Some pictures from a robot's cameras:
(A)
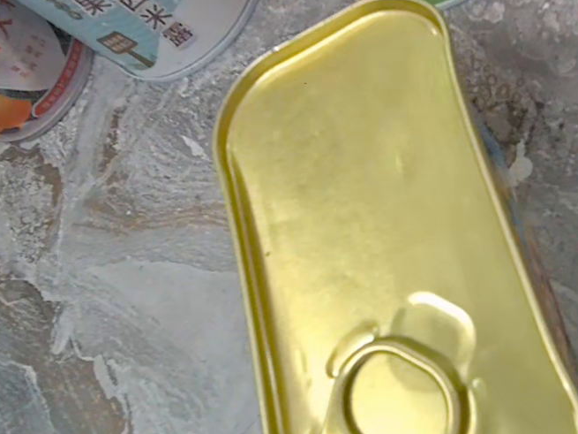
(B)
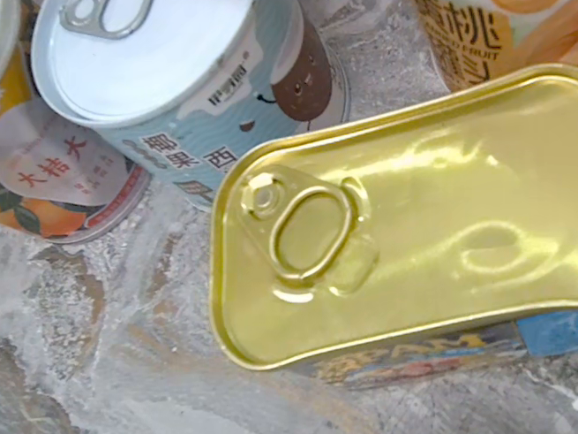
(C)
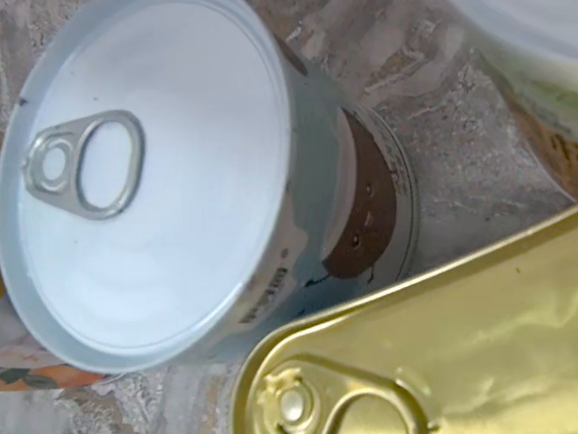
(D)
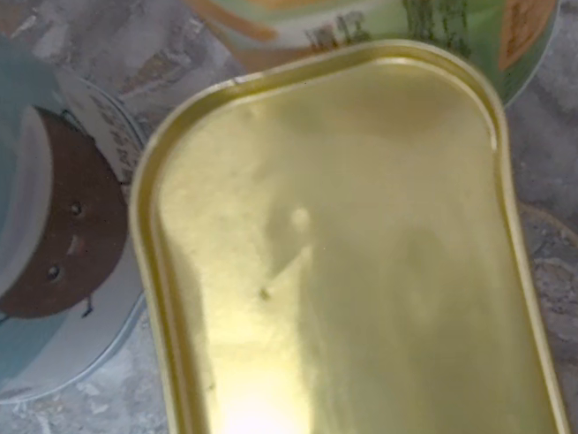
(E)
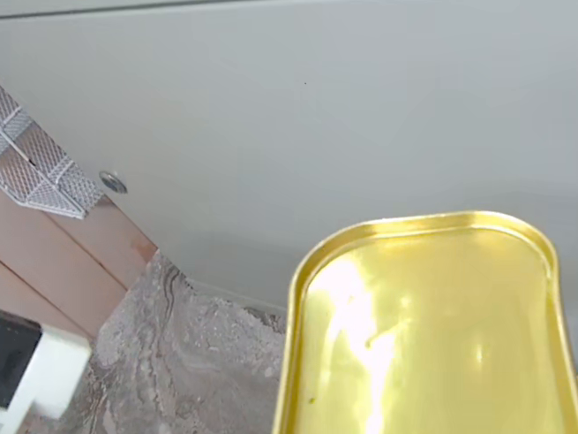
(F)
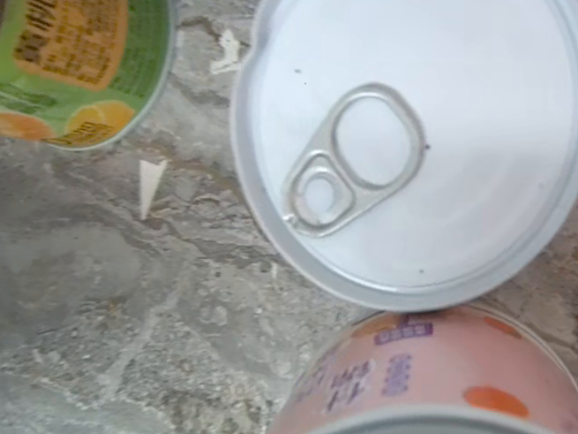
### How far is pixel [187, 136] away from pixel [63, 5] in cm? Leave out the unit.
5.2

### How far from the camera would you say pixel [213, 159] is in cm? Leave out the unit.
20.7

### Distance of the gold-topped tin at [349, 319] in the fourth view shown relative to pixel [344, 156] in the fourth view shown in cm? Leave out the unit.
2.1

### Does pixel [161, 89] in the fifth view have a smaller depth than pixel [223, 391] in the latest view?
no

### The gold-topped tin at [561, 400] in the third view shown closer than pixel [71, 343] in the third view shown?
yes

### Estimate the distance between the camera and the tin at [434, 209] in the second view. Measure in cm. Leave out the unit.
13.1

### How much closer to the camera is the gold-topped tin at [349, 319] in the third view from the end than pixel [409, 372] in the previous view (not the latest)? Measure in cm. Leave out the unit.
2.5

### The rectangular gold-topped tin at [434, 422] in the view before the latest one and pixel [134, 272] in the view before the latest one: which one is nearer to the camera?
rectangular gold-topped tin at [434, 422] in the view before the latest one

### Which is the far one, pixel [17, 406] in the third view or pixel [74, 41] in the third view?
pixel [17, 406] in the third view

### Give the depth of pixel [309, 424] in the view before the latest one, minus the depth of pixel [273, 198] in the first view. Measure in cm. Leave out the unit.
-2.3

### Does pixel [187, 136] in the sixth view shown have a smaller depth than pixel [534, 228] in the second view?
no

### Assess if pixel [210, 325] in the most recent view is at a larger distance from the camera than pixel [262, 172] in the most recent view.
yes

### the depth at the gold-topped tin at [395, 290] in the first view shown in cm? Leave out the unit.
10.4

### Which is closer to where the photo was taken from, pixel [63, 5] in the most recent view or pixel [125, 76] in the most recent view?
pixel [63, 5] in the most recent view

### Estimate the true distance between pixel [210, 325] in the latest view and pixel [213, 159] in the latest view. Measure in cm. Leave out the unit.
5.1

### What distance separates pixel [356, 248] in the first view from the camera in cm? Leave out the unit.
11.1

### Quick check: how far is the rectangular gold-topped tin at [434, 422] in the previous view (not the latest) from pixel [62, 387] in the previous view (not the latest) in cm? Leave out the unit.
21.8

